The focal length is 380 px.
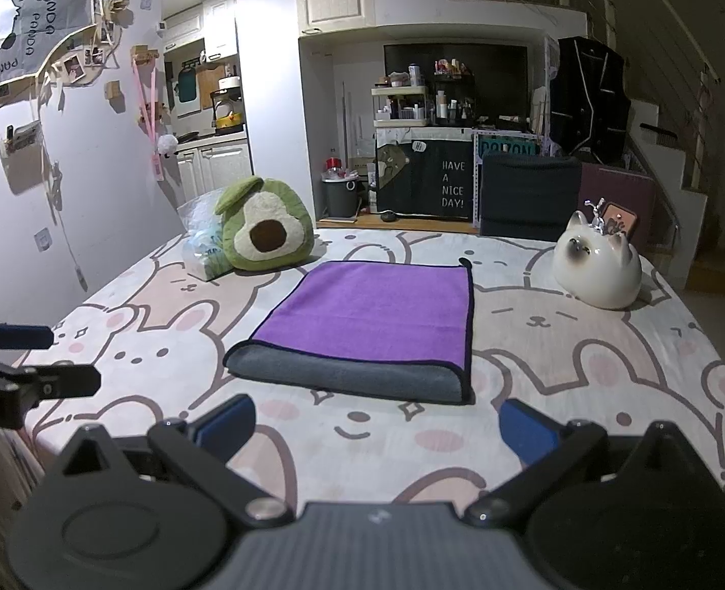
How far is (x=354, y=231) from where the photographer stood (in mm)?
857

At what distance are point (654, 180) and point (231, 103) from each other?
2.868 m

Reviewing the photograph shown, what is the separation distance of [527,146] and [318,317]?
193.5cm

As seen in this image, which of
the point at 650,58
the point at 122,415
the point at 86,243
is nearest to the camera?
the point at 122,415

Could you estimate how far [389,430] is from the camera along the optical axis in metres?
0.366

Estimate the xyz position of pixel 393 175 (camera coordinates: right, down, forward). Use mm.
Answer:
(191, -762, 2327)

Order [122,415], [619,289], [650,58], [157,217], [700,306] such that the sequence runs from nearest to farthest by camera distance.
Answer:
[122,415] < [619,289] < [157,217] < [650,58] < [700,306]

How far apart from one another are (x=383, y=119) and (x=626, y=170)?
1466 millimetres

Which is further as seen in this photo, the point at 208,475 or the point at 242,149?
the point at 242,149

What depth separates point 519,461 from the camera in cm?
30.8

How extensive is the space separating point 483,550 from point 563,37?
90.72 inches

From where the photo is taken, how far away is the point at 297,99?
2.117m

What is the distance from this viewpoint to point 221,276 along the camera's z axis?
2.348 ft

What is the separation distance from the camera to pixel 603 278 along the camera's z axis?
0.494 metres

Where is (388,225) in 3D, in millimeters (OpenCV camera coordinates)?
(165, -446, 2396)

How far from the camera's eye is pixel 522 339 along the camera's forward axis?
0.474 metres

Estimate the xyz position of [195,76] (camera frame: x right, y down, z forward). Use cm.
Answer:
(-145.7, -190.2, 265.1)

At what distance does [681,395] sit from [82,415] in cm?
78.1

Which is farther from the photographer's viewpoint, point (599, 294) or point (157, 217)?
point (157, 217)

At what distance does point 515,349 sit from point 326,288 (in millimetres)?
317

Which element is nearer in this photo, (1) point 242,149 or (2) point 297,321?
(2) point 297,321

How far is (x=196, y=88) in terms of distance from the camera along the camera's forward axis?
2.711 meters

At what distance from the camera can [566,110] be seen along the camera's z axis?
1.676 m
